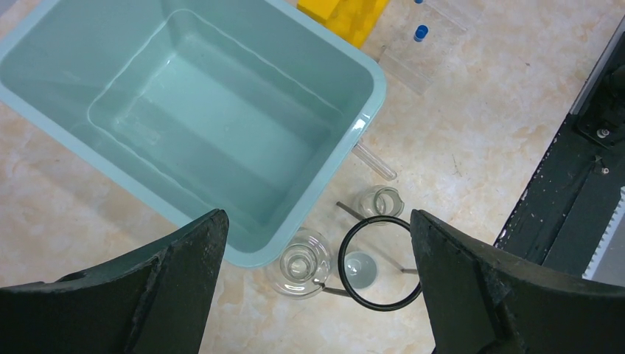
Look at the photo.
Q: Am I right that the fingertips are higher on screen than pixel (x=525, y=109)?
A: No.
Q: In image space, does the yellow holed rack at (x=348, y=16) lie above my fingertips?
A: Yes.
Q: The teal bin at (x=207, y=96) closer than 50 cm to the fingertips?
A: Yes.
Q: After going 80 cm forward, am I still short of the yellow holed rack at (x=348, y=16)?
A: No.
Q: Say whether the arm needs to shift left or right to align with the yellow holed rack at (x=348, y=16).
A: With respect to the fingers, the yellow holed rack at (x=348, y=16) is located on the right.
